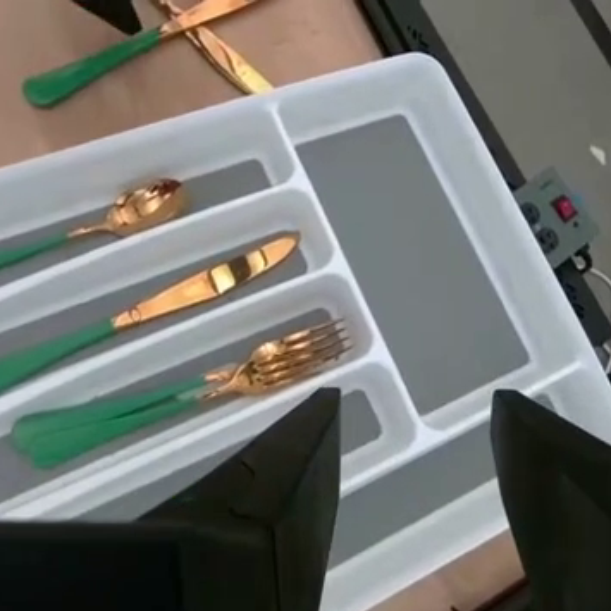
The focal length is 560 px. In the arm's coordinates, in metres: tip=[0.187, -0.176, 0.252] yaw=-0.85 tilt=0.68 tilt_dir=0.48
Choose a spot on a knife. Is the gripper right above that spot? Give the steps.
Knife: at (219, 274)
Going straight down, the gripper lands at: (305, 460)
Gap right in the picture: about -0.061 m
Gap up in the picture: about 0.116 m
Picture right, in the arm's axes = (cos(yaw), sin(yaw)) = (cos(-0.85), sin(-0.85)) = (0.660, -0.751)
Picture up, in the arm's axes = (-sin(yaw), cos(yaw)) = (0.751, 0.660)
Move = gap right * picture right + gap up * picture up = -0.061 * (0.660, -0.751) + 0.116 * (0.751, 0.660) = (0.047, 0.122) m
Target = tip + move = (0.187, -0.176) + (0.047, 0.122) = (0.234, -0.054) m
Length of the move = sqrt(0.047^2 + 0.122^2) = 0.131 m
Lined up (within 0.02 m)? 0.131 >= 0.02, so no
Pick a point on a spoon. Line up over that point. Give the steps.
Spoon: at (133, 205)
Going straight down, the gripper lands at: (305, 460)
Gap right in the picture: about -0.115 m
Gap up in the picture: about 0.152 m
Picture right, in the arm's axes = (cos(yaw), sin(yaw)) = (cos(-0.85), sin(-0.85)) = (0.660, -0.751)
Picture up, in the arm's axes = (-sin(yaw), cos(yaw)) = (0.751, 0.660)
Move = gap right * picture right + gap up * picture up = -0.115 * (0.660, -0.751) + 0.152 * (0.751, 0.660) = (0.038, 0.187) m
Target = tip + move = (0.187, -0.176) + (0.038, 0.187) = (0.225, 0.011) m
Length of the move = sqrt(0.038^2 + 0.187^2) = 0.191 m
Lined up before the move (within 0.02 m)? 0.191 >= 0.02, so no
